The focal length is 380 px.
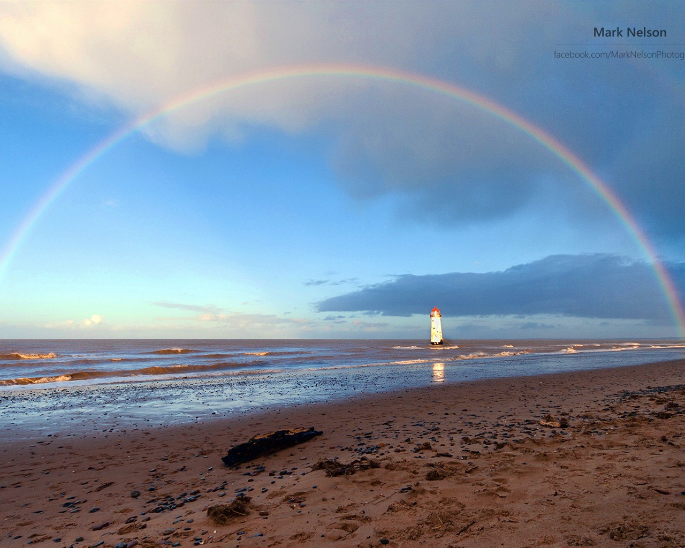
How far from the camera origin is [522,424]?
10.0 m

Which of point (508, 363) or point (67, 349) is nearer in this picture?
point (508, 363)

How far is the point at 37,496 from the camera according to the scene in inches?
285

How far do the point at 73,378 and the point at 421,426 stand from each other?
28.7 m

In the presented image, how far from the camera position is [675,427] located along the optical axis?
329 inches

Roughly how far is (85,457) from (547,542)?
10.3 metres

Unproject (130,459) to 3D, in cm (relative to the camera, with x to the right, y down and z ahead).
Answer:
(-509, 447, 920)

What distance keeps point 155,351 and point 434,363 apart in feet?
151

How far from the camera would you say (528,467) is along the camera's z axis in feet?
20.9

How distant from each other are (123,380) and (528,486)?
28798 mm

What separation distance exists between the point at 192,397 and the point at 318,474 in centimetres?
1378

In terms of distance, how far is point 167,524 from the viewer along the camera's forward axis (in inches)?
214

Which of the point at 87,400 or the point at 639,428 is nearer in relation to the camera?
the point at 639,428

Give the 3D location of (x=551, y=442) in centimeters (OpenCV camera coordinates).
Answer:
(429, 347, 786)

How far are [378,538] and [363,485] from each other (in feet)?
5.57

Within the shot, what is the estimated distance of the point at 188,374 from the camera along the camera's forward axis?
31.5m

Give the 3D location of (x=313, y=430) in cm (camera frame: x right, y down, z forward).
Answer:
(-78, 419, 1023)

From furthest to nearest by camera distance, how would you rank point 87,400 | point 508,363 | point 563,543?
point 508,363
point 87,400
point 563,543

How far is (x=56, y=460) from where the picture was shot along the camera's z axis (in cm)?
940

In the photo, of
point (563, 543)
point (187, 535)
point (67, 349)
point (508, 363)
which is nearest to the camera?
point (563, 543)

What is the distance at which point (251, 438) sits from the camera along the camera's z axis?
948 centimetres

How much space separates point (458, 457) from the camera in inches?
285

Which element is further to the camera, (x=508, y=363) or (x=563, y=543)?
(x=508, y=363)
